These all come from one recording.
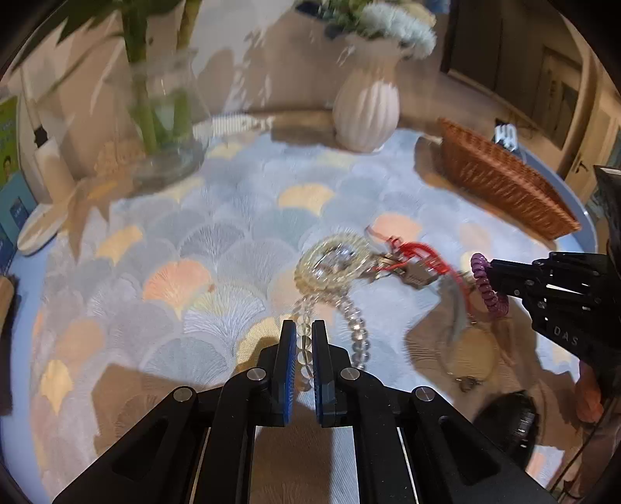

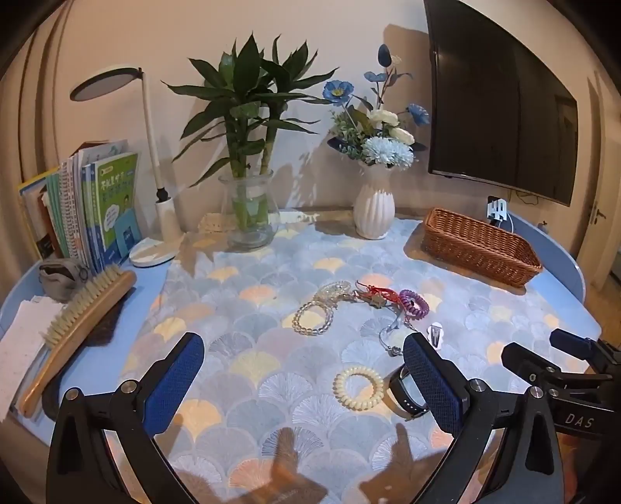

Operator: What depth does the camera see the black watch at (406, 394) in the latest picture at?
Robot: I'd estimate 21.5 cm.
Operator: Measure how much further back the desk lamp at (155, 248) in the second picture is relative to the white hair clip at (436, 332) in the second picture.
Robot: Roughly 20.3 cm farther from the camera.
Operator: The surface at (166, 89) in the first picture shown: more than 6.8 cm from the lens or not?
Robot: yes
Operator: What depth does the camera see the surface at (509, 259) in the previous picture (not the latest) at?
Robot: Around 20.1 cm.
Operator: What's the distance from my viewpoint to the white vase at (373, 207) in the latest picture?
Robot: Somewhere near 47.7 cm.
